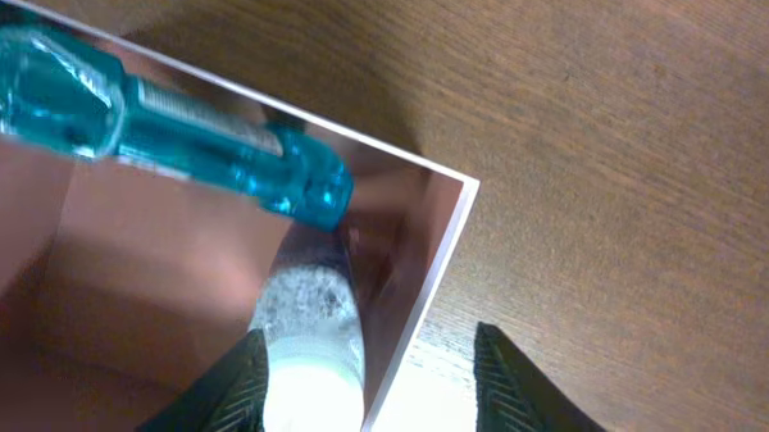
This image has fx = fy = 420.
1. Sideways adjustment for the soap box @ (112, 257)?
left by 14.6 cm
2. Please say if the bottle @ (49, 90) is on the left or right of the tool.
left
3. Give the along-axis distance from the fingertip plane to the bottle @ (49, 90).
5.7 cm
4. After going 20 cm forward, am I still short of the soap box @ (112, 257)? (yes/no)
no
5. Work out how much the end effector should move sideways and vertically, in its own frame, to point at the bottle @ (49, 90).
left by 9.4 cm; up by 4.9 cm
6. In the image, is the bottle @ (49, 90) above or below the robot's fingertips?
above
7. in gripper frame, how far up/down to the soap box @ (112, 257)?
down by 6.2 cm
